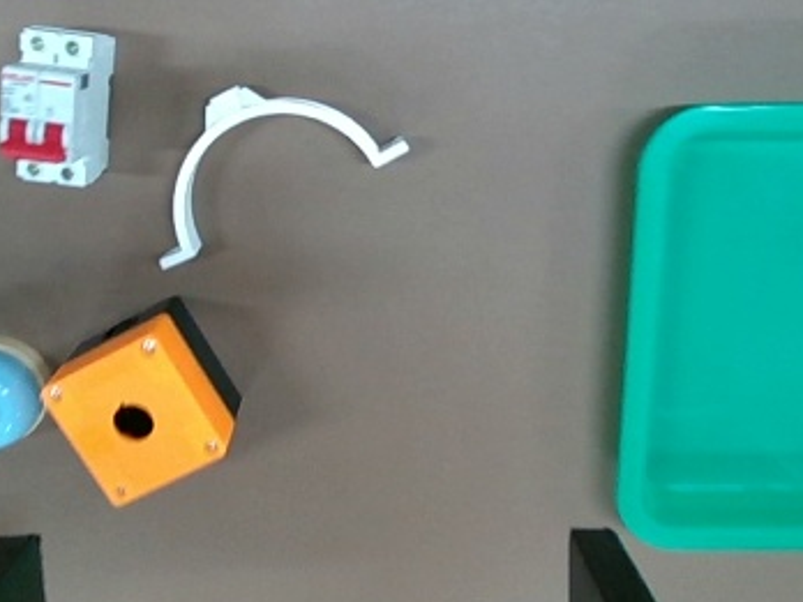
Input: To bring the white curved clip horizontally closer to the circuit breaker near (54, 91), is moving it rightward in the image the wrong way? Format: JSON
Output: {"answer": "yes"}
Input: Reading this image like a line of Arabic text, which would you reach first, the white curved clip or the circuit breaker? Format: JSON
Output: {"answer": "the white curved clip"}
